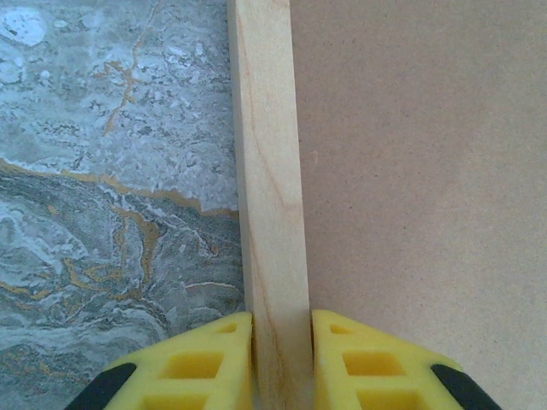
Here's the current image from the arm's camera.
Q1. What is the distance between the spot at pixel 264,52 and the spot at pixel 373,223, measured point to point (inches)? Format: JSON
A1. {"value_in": 2.4}

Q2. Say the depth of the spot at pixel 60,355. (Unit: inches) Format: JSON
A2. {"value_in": 3.4}

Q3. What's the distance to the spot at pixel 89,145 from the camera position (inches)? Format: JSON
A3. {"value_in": 3.5}

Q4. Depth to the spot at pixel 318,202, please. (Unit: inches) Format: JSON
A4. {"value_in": 4.1}

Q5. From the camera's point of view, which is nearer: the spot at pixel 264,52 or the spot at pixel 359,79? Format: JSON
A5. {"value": "spot at pixel 264,52"}

